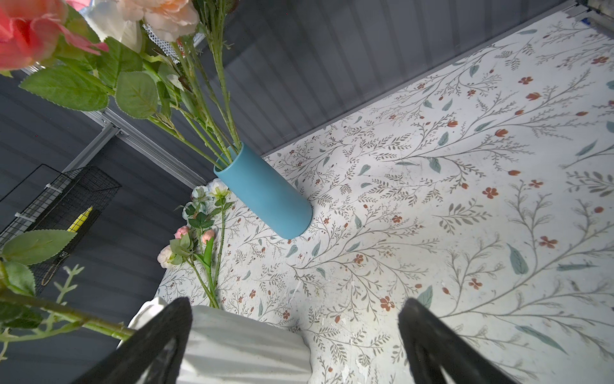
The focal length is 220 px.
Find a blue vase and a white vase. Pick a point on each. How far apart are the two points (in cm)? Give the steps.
Blue vase: pixel (259, 186), depth ≈ 37.9 cm
White vase: pixel (237, 349), depth ≈ 23.0 cm
Gap in the image plane ≈ 16.5 cm
Depth gap = 37.9 - 23.0 = 14.9 cm
Distance = √(gap in the image plane² + depth gap²) = √(16.5² + 14.9²) = 22.2 cm
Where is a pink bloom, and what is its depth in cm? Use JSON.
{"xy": [184, 229], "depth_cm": 73.7}
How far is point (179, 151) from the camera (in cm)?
87.7
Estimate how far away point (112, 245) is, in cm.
69.8
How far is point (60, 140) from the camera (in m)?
0.664
